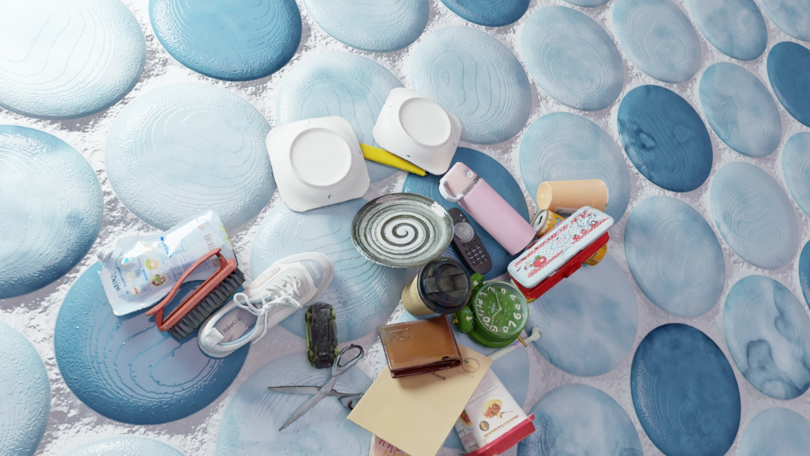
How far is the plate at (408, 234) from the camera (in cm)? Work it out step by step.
Opposite edges: (351, 228), (454, 228)
Actual span across the view ≈ 17.8 cm
Span in pixels = 454 - 351 = 103 px
Focal length ≈ 580 px
Distance from the camera = focal length · actual span / span in pixels = 580 · 17.8 / 103 = 100.2 cm
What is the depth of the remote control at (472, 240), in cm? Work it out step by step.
Opposite edges: (448, 209), (485, 273)
Actual span across the view ≈ 13.7 cm
Span in pixels = √((485 - 448)² + (273 - 209)²) = 74 px
Distance from the camera = focal length · actual span / span in pixels = 580 · 13.7 / 74 = 107.4 cm
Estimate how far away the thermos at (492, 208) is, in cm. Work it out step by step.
Opposite edges: (445, 173), (529, 244)
Actual span across the view ≈ 20.4 cm
Span in pixels = √((529 - 445)² + (244 - 173)²) = 110 px
Distance from the camera = focal length · actual span / span in pixels = 580 · 20.4 / 110 = 107.6 cm
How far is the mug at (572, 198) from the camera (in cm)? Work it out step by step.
Opposite edges: (536, 198), (608, 195)
Actual span across the view ≈ 14.4 cm
Span in pixels = √((608 - 536)² + (198 - 195)²) = 72 px
Distance from the camera = focal length · actual span / span in pixels = 580 · 14.4 / 72 = 116.0 cm
